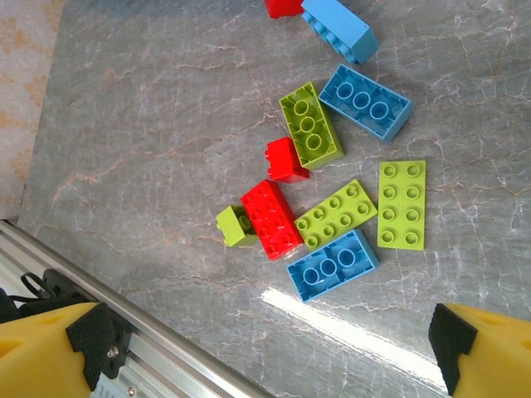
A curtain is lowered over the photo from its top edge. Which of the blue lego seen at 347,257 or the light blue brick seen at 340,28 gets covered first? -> the light blue brick
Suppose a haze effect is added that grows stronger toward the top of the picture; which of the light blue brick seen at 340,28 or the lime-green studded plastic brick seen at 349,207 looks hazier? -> the light blue brick
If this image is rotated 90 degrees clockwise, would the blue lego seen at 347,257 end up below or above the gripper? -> below
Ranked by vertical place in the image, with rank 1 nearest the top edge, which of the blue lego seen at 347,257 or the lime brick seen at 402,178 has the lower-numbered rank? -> the lime brick
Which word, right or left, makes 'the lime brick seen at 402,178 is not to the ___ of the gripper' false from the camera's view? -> right
